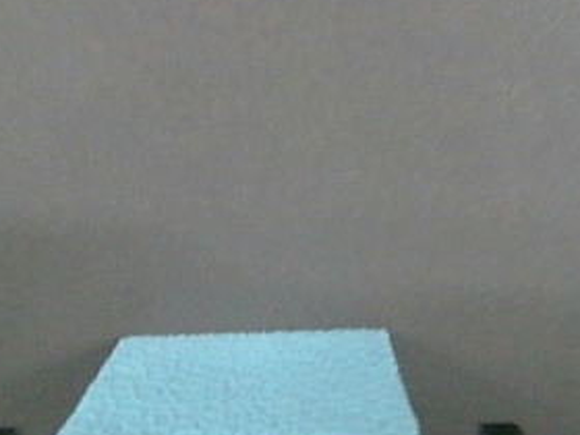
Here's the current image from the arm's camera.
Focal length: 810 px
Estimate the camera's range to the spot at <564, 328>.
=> 16.9 cm.
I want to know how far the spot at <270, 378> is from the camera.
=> 14.9 cm.
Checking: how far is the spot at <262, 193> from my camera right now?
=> 16.5 cm.
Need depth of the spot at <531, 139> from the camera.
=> 16.2 cm.
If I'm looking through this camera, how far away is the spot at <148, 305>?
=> 16.9 cm.
